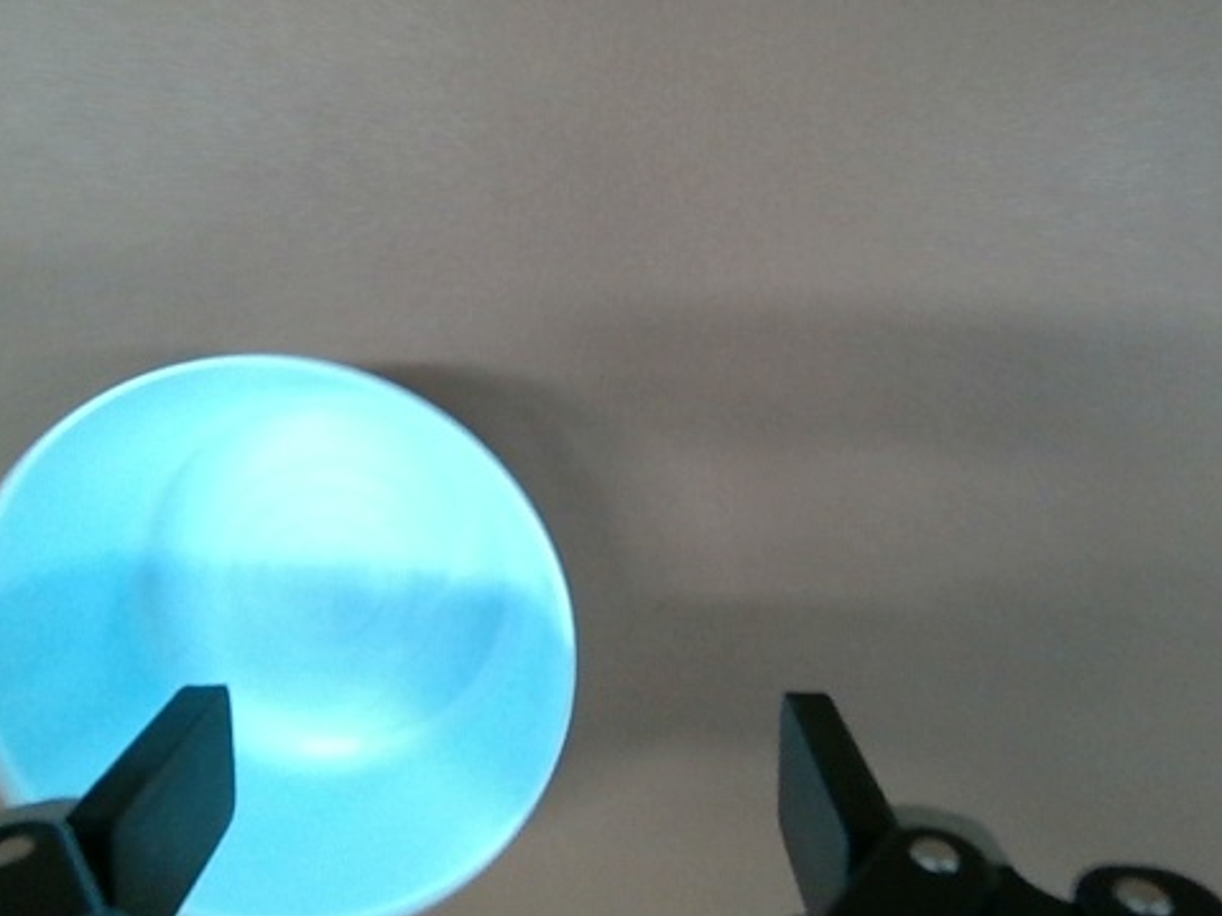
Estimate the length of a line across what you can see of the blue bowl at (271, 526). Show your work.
True size: about 11.9 cm
Opposite edges: (23, 459), (521, 823)
Size in the image = sqrt((521 - 23)^2 + (823 - 459)^2) = 617 px
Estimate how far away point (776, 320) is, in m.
0.22
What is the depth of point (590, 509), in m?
0.23
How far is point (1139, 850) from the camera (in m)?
0.24
